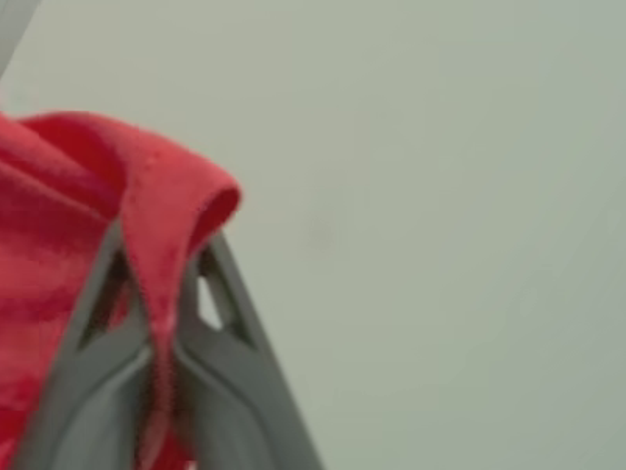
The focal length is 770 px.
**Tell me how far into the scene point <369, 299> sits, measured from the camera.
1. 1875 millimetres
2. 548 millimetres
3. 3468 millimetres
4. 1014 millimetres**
2

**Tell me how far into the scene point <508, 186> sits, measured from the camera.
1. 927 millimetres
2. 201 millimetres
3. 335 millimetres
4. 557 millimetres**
4

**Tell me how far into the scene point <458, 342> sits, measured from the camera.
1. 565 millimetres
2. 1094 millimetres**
1

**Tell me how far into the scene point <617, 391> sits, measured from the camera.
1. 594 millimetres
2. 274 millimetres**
1

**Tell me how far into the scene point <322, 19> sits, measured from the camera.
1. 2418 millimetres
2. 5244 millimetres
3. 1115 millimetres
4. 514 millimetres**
4

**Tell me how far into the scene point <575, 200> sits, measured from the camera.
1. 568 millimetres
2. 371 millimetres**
1

